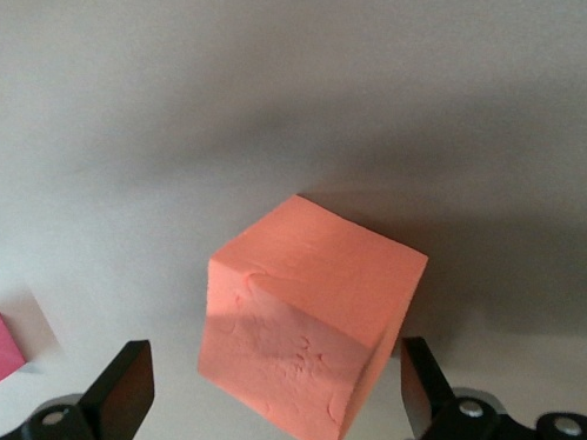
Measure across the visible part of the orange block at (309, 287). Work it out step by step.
Actual size ≈ 7.0 cm
Opposite edges: (250, 407), (344, 219)
Size in pixels = √((344 − 250)² + (407 − 219)²) = 210 px
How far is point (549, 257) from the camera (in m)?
0.144
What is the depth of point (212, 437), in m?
0.250
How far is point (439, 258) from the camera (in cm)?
16.2
